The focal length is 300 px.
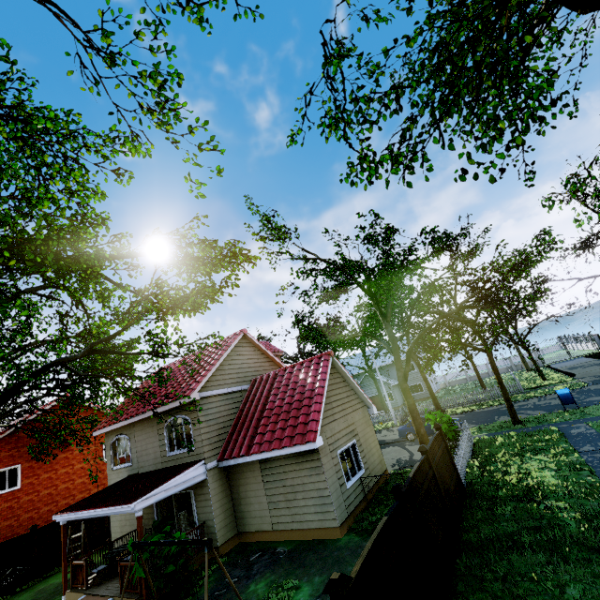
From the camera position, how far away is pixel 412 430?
22250 mm

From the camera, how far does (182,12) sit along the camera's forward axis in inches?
405

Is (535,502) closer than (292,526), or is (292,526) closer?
(535,502)

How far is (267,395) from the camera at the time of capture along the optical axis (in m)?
15.1

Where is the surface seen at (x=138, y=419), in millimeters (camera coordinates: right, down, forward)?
(-8061, 5958, 14953)

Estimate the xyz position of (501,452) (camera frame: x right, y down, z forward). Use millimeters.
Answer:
(9631, 7296, 14367)

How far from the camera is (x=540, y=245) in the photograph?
11.6 meters

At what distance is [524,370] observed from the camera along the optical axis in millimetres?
45219

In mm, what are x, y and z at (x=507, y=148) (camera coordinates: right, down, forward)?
(2565, -1870, 3705)

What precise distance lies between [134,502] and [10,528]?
16149 millimetres

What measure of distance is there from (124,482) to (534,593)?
15770mm

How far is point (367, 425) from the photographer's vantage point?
51.8ft

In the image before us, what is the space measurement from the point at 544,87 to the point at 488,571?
9563 mm

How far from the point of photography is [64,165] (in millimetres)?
14445

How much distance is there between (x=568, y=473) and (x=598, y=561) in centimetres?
507

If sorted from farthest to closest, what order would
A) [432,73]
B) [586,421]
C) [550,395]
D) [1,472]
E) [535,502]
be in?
[550,395] > [1,472] > [586,421] > [535,502] > [432,73]

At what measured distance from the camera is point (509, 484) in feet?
35.7

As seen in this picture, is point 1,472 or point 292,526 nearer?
point 292,526

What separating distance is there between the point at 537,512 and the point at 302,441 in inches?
288

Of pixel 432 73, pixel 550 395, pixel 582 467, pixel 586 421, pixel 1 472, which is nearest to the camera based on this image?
pixel 432 73

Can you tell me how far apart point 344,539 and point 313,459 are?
263 cm

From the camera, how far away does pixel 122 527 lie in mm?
15312

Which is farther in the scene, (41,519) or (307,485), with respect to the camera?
(41,519)
